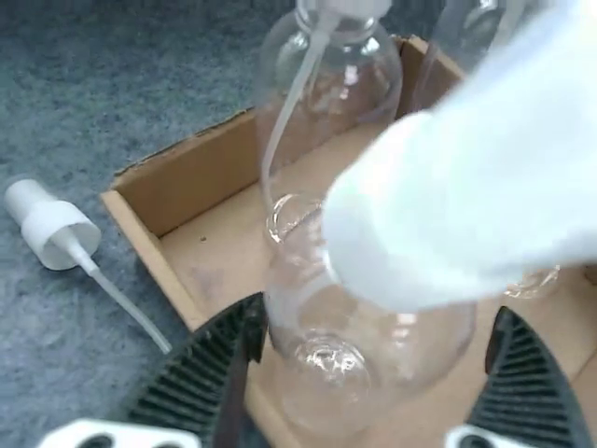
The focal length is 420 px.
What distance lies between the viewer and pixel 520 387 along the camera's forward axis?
8.6 cm

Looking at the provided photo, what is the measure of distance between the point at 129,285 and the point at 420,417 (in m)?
0.12

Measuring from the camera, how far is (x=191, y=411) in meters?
0.08

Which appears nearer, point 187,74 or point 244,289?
point 244,289

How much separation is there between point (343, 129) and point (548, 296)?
0.413 feet

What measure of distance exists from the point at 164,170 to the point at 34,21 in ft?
0.60

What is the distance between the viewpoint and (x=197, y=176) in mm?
169

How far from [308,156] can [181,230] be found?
79 millimetres

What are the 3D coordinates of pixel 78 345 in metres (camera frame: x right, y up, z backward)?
(-0.086, -0.045, -0.158)

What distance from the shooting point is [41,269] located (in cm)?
17.3

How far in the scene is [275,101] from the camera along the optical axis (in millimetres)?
119

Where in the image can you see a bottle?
[354,355]

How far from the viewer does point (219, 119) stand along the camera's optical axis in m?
0.22

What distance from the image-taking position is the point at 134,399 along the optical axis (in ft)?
0.26

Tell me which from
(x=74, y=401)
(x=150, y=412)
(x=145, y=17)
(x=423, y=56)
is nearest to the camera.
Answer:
(x=150, y=412)

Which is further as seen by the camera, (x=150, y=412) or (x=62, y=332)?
(x=62, y=332)

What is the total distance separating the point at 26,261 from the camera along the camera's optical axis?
0.572 feet

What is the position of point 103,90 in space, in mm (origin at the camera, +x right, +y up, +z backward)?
(-112, 73, -228)
